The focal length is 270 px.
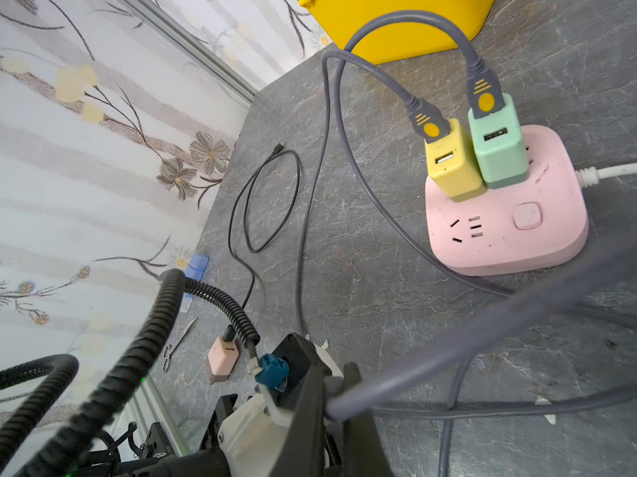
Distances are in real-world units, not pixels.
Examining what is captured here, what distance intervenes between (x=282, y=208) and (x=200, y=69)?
53.6 centimetres

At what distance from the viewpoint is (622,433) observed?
0.449 ft

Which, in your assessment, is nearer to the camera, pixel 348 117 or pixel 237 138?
pixel 348 117

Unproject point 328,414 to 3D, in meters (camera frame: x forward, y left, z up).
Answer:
(0.076, -0.003, -0.046)

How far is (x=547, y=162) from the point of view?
0.173m

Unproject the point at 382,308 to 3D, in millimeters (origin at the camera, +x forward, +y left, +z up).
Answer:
(260, -63, -63)

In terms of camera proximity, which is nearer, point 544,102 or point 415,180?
point 544,102

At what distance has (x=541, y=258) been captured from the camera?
0.539 feet

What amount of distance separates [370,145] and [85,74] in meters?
0.650

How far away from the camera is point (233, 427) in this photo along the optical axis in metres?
0.196

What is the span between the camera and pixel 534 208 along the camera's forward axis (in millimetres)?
167

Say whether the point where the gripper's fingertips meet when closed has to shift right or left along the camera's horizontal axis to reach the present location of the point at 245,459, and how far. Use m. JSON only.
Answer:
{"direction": "left", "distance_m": 0.052}

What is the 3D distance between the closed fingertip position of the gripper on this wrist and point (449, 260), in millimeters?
145

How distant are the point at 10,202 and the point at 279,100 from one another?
0.554 m

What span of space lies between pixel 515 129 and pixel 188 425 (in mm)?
549

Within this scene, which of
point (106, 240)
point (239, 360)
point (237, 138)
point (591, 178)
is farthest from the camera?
point (237, 138)

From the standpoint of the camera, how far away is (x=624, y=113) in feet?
0.571

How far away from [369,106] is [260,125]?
1.178ft

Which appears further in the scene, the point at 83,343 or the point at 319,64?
the point at 83,343

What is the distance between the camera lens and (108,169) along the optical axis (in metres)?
0.619

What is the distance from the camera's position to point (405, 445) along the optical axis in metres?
0.210

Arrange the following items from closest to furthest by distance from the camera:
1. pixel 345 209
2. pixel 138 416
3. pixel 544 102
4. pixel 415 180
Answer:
pixel 544 102
pixel 415 180
pixel 345 209
pixel 138 416

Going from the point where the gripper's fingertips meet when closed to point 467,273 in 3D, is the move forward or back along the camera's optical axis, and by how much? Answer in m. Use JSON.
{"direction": "forward", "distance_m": 0.105}

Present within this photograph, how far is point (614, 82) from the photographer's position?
18.3 cm

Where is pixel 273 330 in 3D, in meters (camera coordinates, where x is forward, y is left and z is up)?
(0.367, 0.059, -0.115)

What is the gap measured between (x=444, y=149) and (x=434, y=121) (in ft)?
0.064

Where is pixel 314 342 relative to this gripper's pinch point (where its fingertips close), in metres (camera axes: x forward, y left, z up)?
(0.212, 0.008, -0.061)
